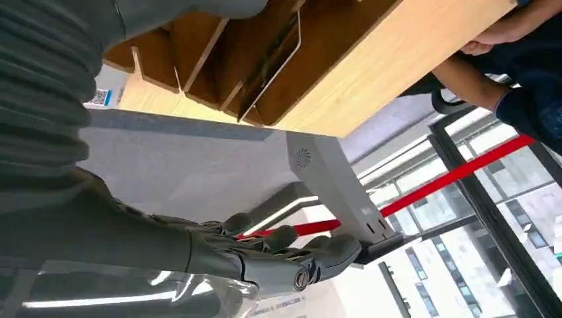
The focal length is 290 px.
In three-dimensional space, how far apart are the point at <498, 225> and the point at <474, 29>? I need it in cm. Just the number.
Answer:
245
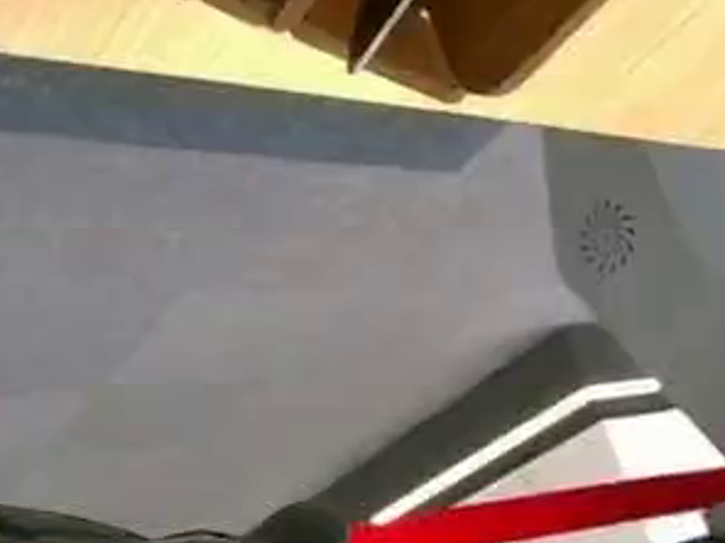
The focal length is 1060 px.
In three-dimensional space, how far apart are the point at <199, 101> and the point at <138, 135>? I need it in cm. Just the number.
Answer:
13
